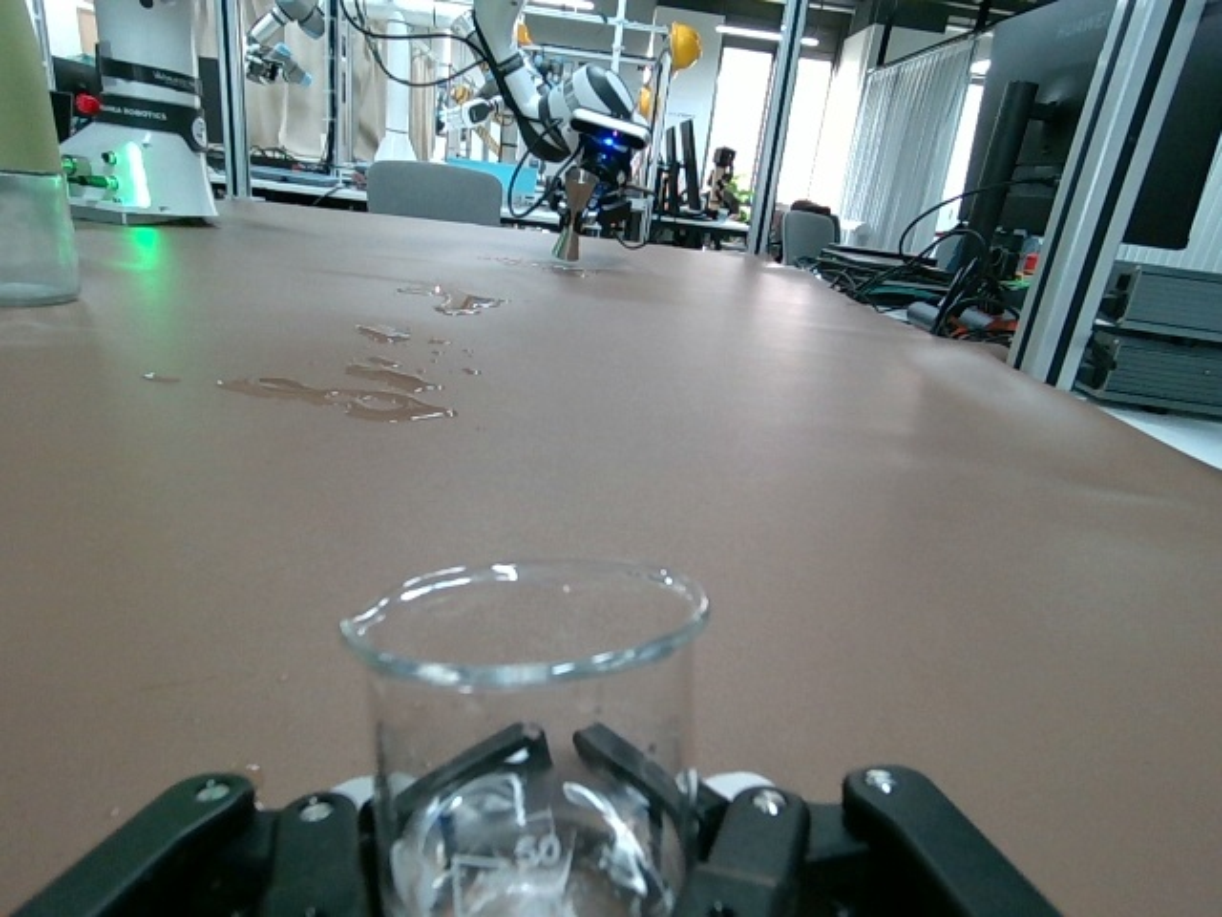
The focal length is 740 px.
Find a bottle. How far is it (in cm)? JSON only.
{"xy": [41, 276], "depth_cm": 49.4}
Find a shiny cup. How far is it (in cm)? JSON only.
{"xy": [531, 682], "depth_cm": 11.1}
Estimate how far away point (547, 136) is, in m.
1.044
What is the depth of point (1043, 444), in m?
0.457
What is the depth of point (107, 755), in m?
0.152
